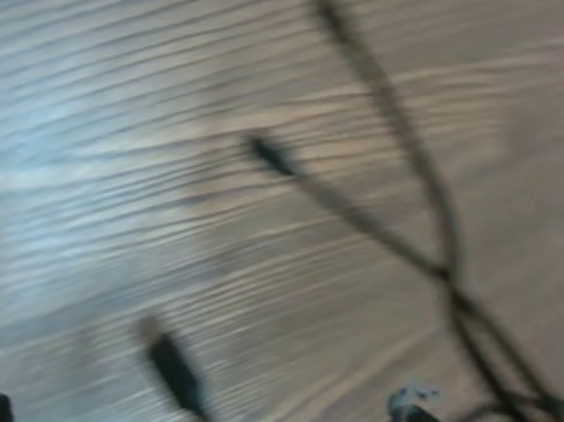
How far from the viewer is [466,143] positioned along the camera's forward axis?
1.320ft

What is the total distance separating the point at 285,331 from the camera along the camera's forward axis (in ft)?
1.06

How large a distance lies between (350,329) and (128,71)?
7.80 inches

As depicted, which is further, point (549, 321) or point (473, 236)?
point (549, 321)

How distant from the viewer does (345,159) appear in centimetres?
35.1

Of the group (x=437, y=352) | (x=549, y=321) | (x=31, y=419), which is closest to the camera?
(x=31, y=419)

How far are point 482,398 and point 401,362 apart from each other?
0.08 metres

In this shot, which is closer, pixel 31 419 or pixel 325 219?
pixel 31 419

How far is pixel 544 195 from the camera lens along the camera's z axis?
439 millimetres

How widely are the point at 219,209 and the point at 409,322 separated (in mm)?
150

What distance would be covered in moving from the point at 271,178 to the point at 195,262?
0.07 m

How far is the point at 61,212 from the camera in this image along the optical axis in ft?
0.86

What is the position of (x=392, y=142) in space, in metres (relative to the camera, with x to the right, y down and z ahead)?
(0.068, -0.043, 0.369)

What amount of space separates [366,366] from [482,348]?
0.322 ft

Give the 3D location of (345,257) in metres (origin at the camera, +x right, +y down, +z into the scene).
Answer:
(0.037, 0.028, 0.347)

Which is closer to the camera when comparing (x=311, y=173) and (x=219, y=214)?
(x=219, y=214)

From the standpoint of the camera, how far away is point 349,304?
0.35m

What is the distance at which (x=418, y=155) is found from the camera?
0.38 metres

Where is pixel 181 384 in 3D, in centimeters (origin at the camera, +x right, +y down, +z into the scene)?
(-5.3, 9.2, 29.0)

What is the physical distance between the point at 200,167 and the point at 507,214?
0.23 m

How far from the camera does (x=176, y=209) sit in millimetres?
294

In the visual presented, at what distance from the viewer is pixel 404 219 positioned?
37.1 cm

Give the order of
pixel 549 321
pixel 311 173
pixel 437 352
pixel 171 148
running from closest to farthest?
pixel 171 148 → pixel 311 173 → pixel 437 352 → pixel 549 321
